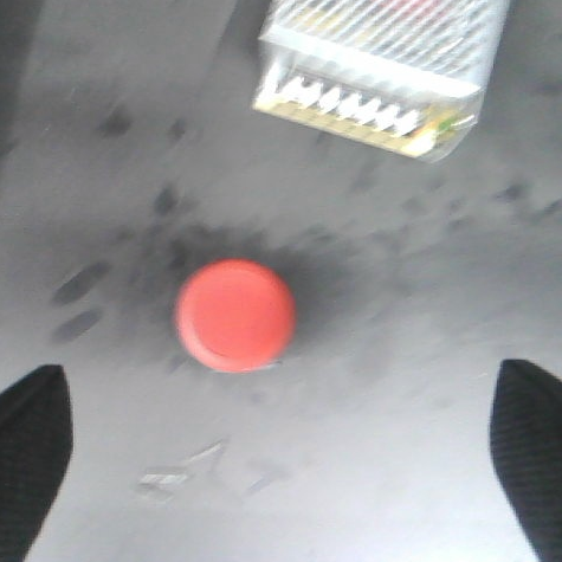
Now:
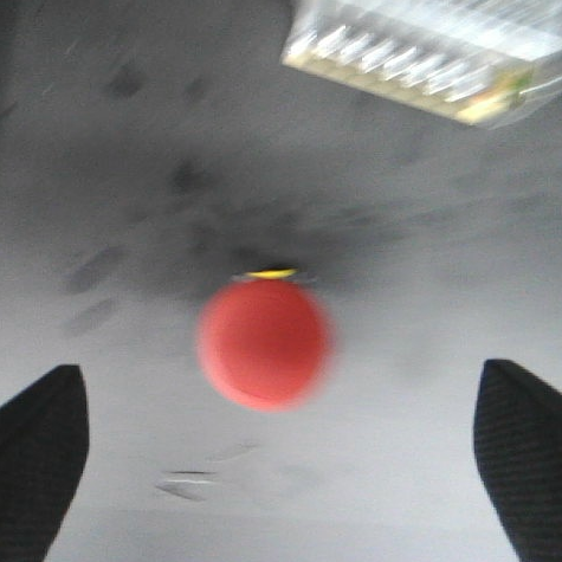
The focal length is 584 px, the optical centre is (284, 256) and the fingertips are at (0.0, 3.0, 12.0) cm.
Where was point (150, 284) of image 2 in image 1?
[133, 295]
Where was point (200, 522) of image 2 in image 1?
[177, 517]
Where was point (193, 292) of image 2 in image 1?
[171, 301]
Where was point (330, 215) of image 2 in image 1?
[295, 234]
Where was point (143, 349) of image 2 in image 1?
[124, 353]
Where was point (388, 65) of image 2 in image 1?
[341, 108]
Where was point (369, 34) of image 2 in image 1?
[324, 83]
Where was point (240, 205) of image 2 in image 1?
[215, 225]
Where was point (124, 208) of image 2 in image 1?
[110, 230]
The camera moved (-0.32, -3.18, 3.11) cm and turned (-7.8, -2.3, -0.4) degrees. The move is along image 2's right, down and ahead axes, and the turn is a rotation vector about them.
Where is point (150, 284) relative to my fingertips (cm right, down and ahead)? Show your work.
In image 1: (133, 295)
Lens distortion: small
Without the rotation = (133, 295) rotated by (7.8, 2.3, 0.4) degrees = (158, 214)
Shift in y = 214 - 284 = -70 px
Pixels from centre = 214 - 256 = -42 px
Depth = (focal length * move down - pixels from centre * move ahead) / shift = (584 * (-3.18) - (-42) * 3.11) / (-70) = (-1857.12 - (-130.62)) / (-70) = -1726.5 / (-70) = 24.7 cm
Right of the camera = (x - centre x) * depth / focal length = (150 - 284) * 24.7 / 584 = -5.7 cm
Down from the camera = (y - centre y) * depth / focal length = (284 - 256) * 24.7 / 584 = 1.2 cm
Offset = (right, down, depth) - fingertips = (-5.7, 1.2, 24.7) - (0.0, 3.0, 12.0) = (-5.7, -1.8, 12.7) cm
If I closed now, would that point be between the fingertips? no
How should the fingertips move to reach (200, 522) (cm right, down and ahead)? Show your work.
In image 1: (177, 517)
Lens distortion: small
Without the rotation = (177, 517) rotated by (7.8, 2.3, 0.4) degrees = (204, 425)
Shift in y = 425 - 522 = -97 px
Pixels from centre = 425 - 256 = 169 px
Depth = (focal length * move down - pixels from centre * move ahead) / shift = (584 * (-3.18) - 169 * 3.11) / (-97) = (-1857.12 - 525.59) / (-97) = -2382.71 / (-97) = 24.6 cm
Right of the camera = (x - centre x) * depth / focal length = (200 - 284) * 24.6 / 584 = -3.5 cm
Down from the camera = (y - centre y) * depth / focal length = (522 - 256) * 24.6 / 584 = 11.2 cm
Offset = (right, down, depth) - fingertips = (-3.5, 11.2, 24.6) - (0.0, 3.0, 12.0) = (-3.5, 8.2, 12.6) cm
If I closed now, would that point be between the fingertips? no
